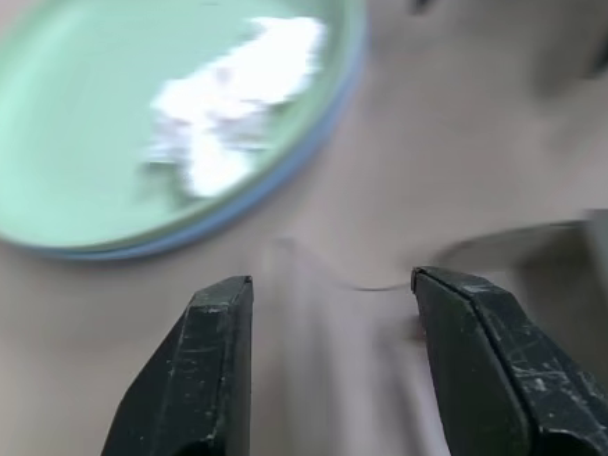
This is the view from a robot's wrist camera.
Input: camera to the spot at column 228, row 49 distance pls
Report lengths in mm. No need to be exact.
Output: 258 mm.
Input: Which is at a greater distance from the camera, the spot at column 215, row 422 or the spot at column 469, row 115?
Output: The spot at column 469, row 115.
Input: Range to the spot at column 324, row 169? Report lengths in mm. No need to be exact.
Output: 215 mm.
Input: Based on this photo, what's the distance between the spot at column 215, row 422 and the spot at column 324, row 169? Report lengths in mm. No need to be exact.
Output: 161 mm.
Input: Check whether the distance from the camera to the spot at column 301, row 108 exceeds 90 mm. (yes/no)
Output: Yes.
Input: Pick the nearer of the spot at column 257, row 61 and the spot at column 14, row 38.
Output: The spot at column 257, row 61.
